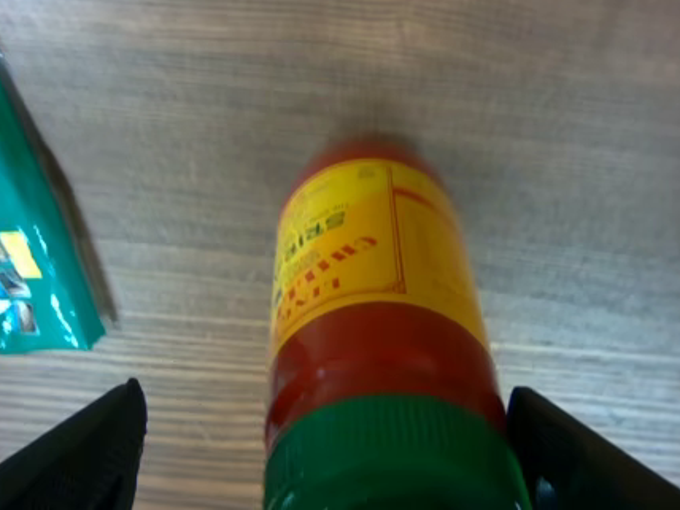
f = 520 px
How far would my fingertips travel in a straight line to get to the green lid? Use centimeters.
1.9 cm from the fingertips.
